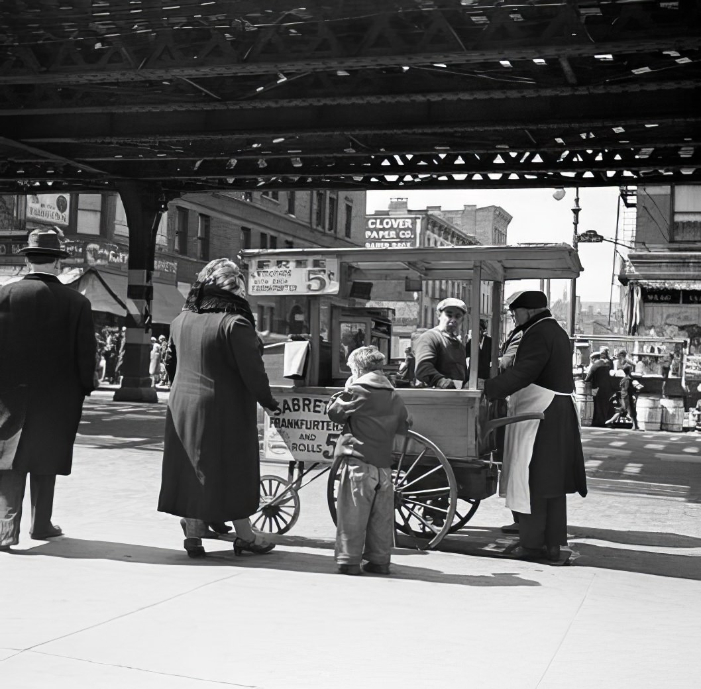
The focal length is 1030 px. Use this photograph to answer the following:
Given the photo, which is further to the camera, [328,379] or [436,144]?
[436,144]

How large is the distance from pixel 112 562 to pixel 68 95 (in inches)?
418

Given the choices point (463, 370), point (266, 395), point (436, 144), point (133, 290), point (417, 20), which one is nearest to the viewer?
point (266, 395)

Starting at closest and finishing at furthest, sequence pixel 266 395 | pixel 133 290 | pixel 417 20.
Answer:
pixel 266 395 < pixel 417 20 < pixel 133 290

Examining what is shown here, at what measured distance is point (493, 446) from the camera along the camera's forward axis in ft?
27.6

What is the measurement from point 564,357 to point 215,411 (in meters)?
2.64

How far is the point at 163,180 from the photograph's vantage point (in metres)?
22.2

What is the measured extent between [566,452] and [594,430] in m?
15.5

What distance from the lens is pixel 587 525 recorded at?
946 cm

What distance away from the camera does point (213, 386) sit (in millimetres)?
6957

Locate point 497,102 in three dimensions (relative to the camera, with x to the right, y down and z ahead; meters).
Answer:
(2.08, -3.44, 14.68)

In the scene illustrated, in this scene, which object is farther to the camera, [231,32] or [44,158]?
[44,158]

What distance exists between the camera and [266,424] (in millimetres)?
8461

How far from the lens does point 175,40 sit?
12938 mm

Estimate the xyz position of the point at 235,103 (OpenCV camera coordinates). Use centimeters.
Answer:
(-159, -334, 1430)

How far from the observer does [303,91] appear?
13.9m

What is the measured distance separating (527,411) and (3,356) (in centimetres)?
380

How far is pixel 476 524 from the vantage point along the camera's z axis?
9.30m

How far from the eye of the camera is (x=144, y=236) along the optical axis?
77.3 feet

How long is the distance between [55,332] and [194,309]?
1.01 meters

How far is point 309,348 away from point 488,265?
1.57 metres

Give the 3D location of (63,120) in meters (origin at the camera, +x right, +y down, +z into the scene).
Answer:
(-4.81, -3.75, 17.33)

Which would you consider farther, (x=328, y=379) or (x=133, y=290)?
(x=133, y=290)
